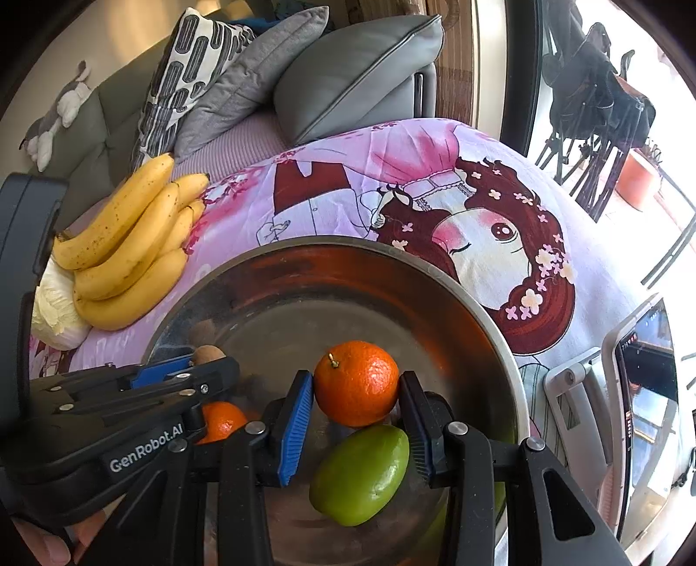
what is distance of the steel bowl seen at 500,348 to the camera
0.115 m or so.
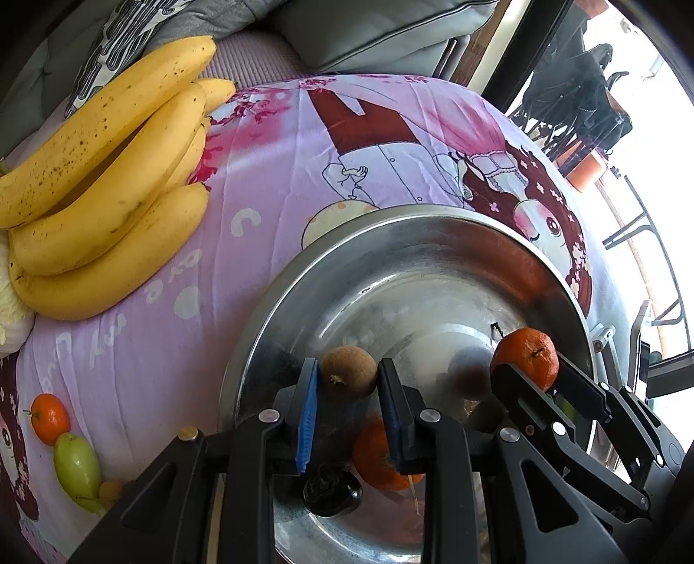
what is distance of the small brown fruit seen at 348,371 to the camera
0.108 m or so.
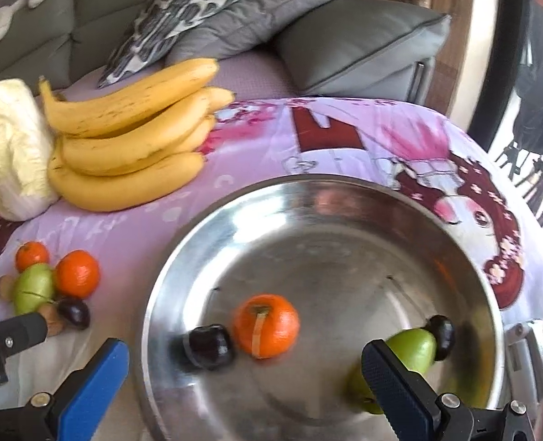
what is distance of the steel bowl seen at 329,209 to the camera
0.223 m or so.
